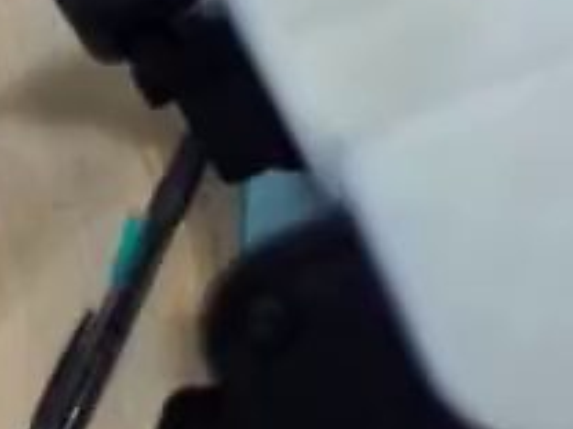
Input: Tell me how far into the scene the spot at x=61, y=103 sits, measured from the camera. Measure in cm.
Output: 33.8 centimeters
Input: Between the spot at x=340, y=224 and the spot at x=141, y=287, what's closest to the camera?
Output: The spot at x=340, y=224
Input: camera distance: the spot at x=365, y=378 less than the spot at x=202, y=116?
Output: Yes
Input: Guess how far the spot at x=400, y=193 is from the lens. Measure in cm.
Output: 7.8 centimeters
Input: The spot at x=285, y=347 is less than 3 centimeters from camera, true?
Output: No
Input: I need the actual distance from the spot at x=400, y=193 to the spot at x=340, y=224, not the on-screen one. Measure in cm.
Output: 0.8 centimeters
